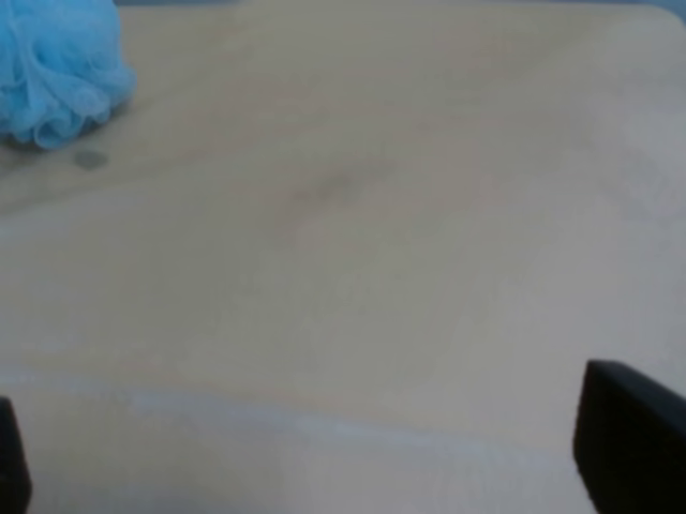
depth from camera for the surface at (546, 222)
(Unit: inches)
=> approximately 18.8 inches
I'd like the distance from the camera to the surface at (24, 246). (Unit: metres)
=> approximately 0.452 metres
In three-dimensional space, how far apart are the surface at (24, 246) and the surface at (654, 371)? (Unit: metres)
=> approximately 0.419 metres
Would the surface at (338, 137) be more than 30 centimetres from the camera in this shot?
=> yes
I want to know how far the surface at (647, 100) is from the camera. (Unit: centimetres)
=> approximately 55.6 centimetres
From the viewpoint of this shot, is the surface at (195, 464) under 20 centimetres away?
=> no
